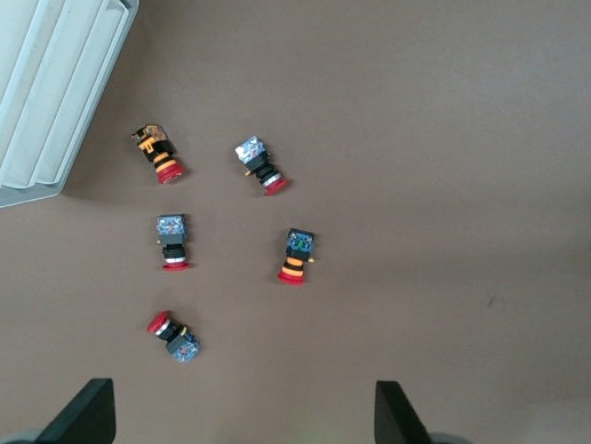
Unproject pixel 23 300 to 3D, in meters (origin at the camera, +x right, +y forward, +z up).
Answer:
(-0.409, 0.638, -0.118)

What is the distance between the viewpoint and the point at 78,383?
0.665 m

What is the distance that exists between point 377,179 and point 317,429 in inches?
15.94

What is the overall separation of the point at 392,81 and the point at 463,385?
18.54 inches

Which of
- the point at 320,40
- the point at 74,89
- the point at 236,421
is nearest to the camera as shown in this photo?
the point at 74,89

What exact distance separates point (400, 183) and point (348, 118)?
118 millimetres

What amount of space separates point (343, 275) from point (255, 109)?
0.268 m

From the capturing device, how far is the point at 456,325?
67.8 cm

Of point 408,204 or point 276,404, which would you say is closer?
point 408,204

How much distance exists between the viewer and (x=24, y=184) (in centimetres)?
51.9

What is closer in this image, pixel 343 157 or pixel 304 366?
pixel 343 157

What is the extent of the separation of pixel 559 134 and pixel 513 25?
0.161 meters

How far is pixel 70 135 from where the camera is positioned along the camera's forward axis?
574mm

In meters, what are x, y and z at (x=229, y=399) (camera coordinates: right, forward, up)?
(-0.104, 0.681, -0.280)

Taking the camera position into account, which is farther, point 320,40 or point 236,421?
point 236,421

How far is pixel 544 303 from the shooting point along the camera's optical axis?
2.227 feet

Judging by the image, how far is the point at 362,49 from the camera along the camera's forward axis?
60.5 cm

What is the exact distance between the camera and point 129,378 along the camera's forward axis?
0.667m

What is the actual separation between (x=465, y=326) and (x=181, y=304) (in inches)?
16.99

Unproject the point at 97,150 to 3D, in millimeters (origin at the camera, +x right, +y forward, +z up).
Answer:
(-277, 608, 100)

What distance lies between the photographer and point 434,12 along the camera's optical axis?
601 millimetres

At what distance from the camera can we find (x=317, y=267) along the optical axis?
2.139 ft

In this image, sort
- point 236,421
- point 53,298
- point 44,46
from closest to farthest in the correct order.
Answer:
point 44,46, point 53,298, point 236,421
